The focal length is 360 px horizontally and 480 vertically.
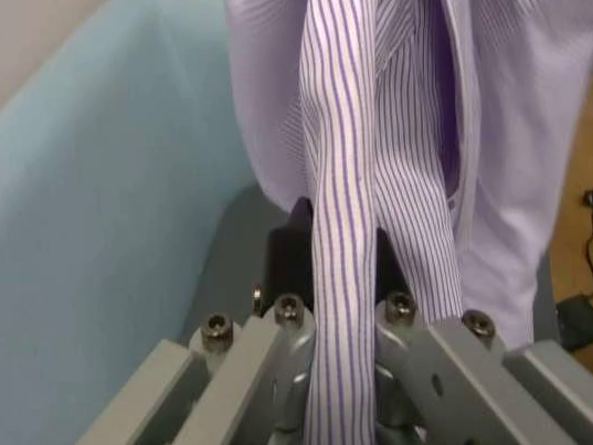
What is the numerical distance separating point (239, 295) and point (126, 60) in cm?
37.0

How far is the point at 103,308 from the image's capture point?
529mm

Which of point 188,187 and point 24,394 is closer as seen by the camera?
point 24,394

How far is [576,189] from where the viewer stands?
1.10 m

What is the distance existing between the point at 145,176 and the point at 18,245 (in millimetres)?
220

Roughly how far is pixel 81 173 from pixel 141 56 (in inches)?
7.91

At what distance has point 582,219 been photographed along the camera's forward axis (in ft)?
3.45

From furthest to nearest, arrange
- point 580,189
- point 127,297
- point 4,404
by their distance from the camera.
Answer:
point 580,189 > point 127,297 > point 4,404

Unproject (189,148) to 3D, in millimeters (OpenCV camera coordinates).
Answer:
(-217, -112, 715)

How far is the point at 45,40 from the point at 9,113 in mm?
141

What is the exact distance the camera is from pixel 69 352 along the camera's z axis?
18.74 inches

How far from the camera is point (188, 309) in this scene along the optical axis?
0.71 metres

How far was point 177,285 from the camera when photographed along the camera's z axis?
0.68 metres

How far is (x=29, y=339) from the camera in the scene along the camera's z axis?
1.406ft

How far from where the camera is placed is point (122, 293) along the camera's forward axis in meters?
0.56

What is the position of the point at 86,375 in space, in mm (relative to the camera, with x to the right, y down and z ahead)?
(-303, 166, 501)

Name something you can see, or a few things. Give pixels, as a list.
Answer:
- striped cloth (345, 232)

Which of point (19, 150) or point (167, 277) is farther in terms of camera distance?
point (167, 277)
